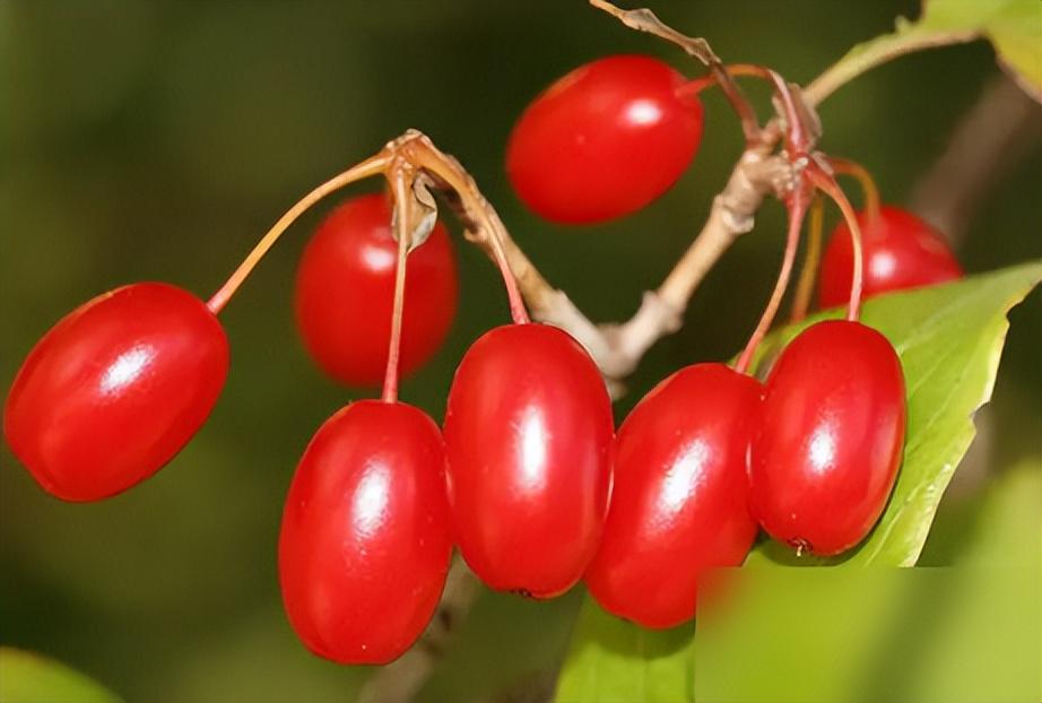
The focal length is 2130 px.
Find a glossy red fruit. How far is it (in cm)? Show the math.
Pixel: (528, 458)
Opposite edges: (526, 324), (530, 593)
Apparent size = √((530 - 526)² + (593 - 324)²) = 269 px
Physical size ≈ 1.5 cm
Distance from the camera = focal length × physical size / apparent size = 2130 × 1.5 / 269 = 11.9 cm
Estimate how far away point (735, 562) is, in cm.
12.2
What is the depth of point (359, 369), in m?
0.144
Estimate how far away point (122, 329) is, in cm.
11.9
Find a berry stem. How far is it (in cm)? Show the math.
Pixel: (398, 284)
Opposite edges: (391, 401), (400, 168)
Apparent size = √((400 - 391)² + (401 - 168)²) = 233 px
Physical size ≈ 1.3 cm
Distance from the camera = focal length × physical size / apparent size = 2130 × 1.3 / 233 = 11.9 cm
